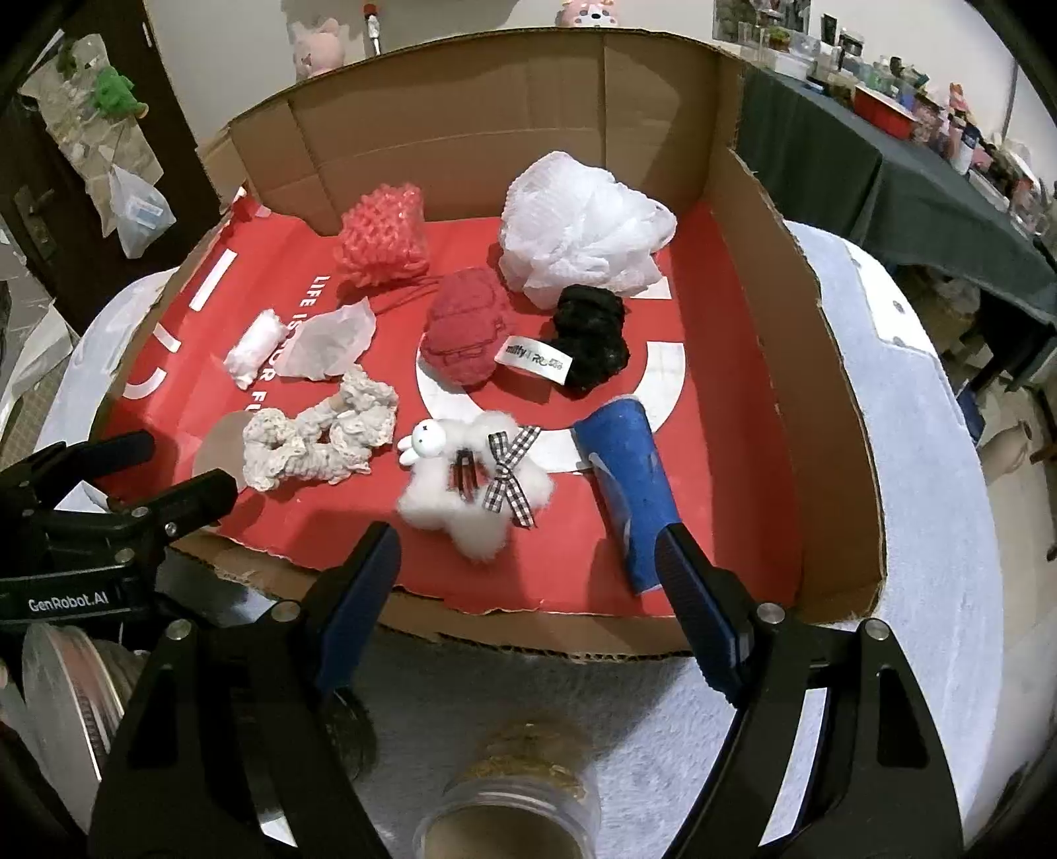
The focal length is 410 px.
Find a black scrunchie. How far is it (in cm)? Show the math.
Pixel: (592, 337)
Opposite edges: (581, 285), (591, 389)
Apparent size = √((591 − 581)² + (389 − 285)²) = 104 px
True size ≈ 4.5 cm
Depth = focal length × true size ÷ apparent size = 410 × 4.5 ÷ 104 = 17.7 cm
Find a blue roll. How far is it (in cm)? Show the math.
Pixel: (631, 483)
Opposite edges: (606, 505), (668, 481)
Apparent size = √((668 − 606)² + (505 − 481)²) = 66 px
True size ≈ 2.5 cm
Depth = focal length × true size ÷ apparent size = 410 × 2.5 ÷ 66 = 15.5 cm
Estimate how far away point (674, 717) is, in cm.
11.5
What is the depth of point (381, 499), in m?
0.17
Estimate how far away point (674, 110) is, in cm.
17.9
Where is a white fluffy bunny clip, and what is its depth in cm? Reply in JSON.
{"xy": [473, 486], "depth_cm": 15.5}
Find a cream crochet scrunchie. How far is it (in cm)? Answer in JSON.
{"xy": [318, 437], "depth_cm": 16.9}
